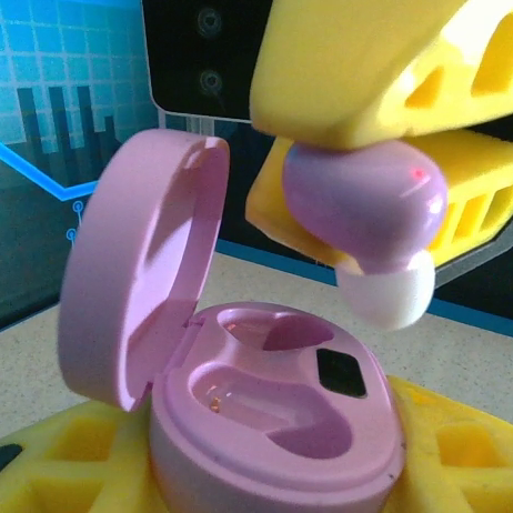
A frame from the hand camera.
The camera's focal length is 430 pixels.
To get the purple earbud at x=373, y=201 sliding away from the lid, which side of it do I hit, right or left, camera view?

left

With the photo rotated by two full turns, is the lid to the left or right of the purple earbud at x=373, y=201?

left

